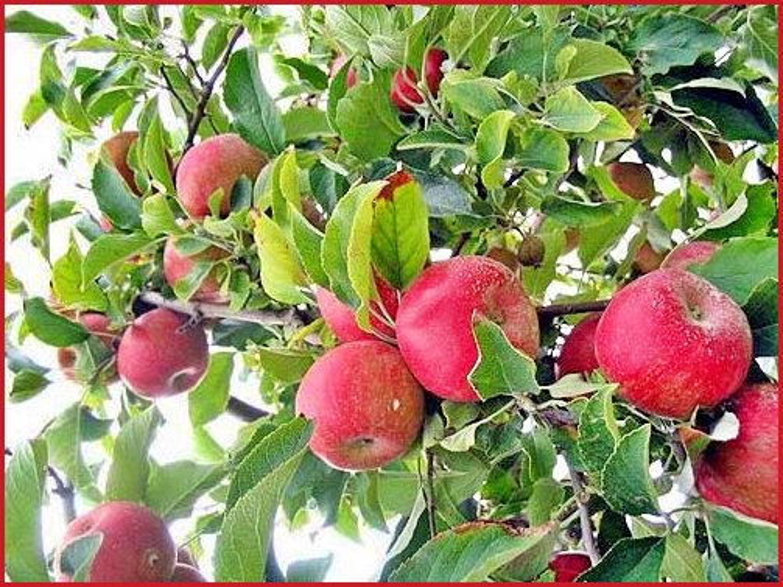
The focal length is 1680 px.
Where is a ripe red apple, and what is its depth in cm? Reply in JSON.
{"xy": [673, 343], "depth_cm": 81.4}
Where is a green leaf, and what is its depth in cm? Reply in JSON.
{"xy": [469, 553], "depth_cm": 77.7}
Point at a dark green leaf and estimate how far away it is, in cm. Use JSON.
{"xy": [252, 103], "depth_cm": 106.0}
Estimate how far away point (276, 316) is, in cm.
105.4
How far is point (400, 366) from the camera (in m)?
0.88
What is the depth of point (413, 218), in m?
0.85
